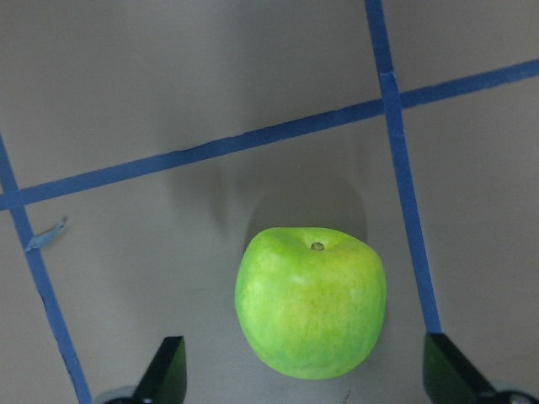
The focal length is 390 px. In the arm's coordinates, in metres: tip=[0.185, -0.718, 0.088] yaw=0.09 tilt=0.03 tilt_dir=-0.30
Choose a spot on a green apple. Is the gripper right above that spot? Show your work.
Green apple: pixel (310, 300)
Going straight down, the gripper lands at: (297, 321)
Gap right in the picture ≈ 0.007 m
Gap up in the picture ≈ 0.009 m
Picture right, in the arm's axes = (cos(yaw), sin(yaw)) = (cos(0.09), sin(0.09)) = (0.996, 0.090)
Picture up, in the arm's axes = (-sin(yaw), cos(yaw)) = (-0.090, 0.996)
Move = gap right × picture right + gap up × picture up = 0.007 × (0.996, 0.090) + 0.009 × (-0.090, 0.996) = (0.006, 0.010) m
New position = tip + move = (0.185, -0.718) + (0.006, 0.010) = (0.191, -0.708) m
Length of the move = √(0.006² + 0.010²) = 0.012 m
Lined up (within 0.02 m)? 0.012 < 0.02, so yes
